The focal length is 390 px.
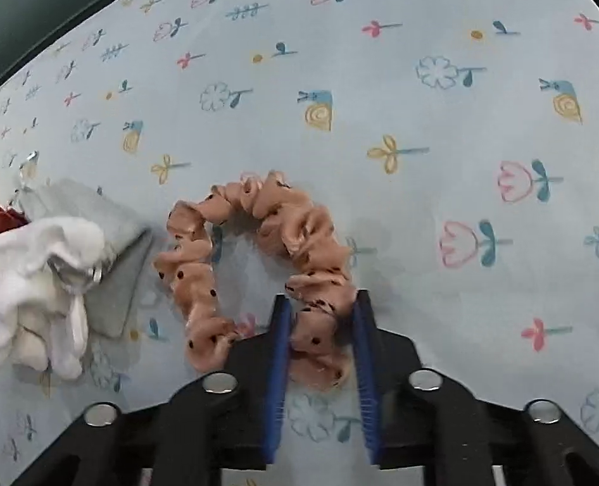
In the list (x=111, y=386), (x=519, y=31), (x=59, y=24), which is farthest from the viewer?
(x=59, y=24)

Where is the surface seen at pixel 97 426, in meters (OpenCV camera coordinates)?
(-0.041, 0.038, 0.066)

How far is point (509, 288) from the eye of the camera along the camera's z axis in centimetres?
11.1

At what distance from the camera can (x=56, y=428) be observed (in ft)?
0.515

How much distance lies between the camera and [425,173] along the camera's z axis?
129 millimetres

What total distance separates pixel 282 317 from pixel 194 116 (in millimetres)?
109

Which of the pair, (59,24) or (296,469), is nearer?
(296,469)

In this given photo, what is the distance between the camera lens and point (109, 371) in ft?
0.501

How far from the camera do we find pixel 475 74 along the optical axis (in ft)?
0.429

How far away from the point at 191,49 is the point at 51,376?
18.6cm

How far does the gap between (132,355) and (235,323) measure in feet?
0.172

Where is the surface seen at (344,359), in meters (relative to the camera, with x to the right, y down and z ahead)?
(0.013, 0.036, 0.118)

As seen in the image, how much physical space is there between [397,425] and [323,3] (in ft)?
0.586

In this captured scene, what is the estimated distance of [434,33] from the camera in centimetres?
14.1

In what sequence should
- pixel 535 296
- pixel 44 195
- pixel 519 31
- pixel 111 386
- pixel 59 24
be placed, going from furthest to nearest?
pixel 59 24, pixel 44 195, pixel 111 386, pixel 519 31, pixel 535 296

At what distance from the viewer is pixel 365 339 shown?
0.322 feet

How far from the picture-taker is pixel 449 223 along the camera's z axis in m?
0.122

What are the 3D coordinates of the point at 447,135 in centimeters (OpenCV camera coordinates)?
(5.3, -3.8, 12.9)

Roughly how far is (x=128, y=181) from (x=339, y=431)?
14.2cm

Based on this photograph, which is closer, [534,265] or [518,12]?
[534,265]

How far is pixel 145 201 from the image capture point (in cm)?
16.7

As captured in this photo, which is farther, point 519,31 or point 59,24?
point 59,24

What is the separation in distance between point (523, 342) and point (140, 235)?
5.99 inches
